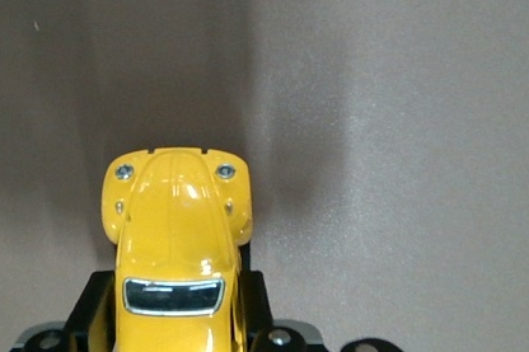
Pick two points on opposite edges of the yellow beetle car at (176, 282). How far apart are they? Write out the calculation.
True size ~ 3.2 cm
Edges: (116, 282), (237, 282)
Size in the image = 237 - 116 = 121 px
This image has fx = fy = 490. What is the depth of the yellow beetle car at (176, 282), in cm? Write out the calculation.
Depth = focal length * true size / size in the image = 490 * 3.2 / 121 = 13.0 cm
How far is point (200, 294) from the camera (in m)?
0.127
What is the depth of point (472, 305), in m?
0.169
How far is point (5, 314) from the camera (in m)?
0.179
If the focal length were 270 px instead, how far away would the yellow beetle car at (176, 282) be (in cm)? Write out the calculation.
Depth = focal length * true size / size in the image = 270 * 3.2 / 121 = 7.1 cm
